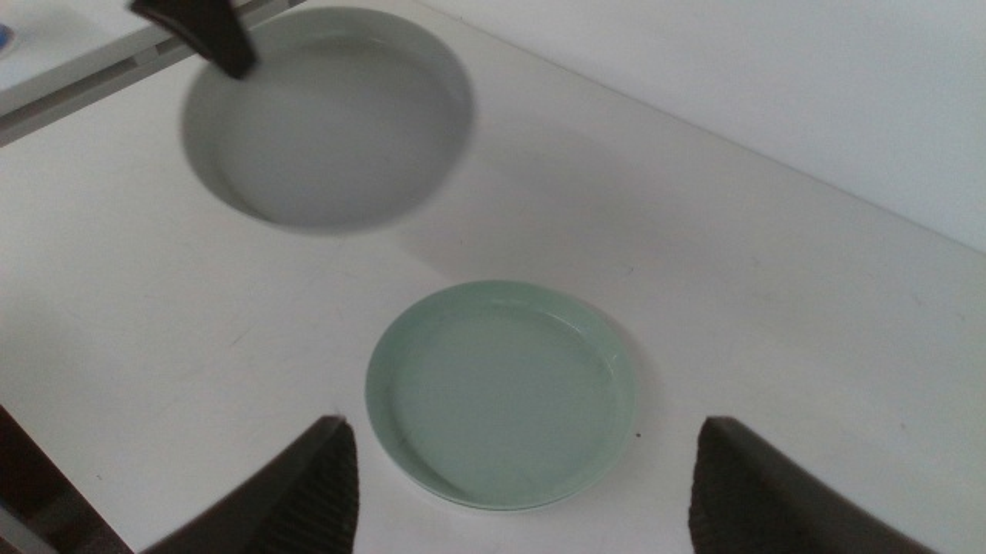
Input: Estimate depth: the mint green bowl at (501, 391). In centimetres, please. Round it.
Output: Estimated at 49 cm.
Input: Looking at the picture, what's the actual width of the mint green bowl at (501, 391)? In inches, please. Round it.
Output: Approximately 7 in.
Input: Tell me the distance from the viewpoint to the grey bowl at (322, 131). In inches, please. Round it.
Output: 18 in.
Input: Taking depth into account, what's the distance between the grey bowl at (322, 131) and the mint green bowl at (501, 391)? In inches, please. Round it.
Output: Somewhere around 8 in.
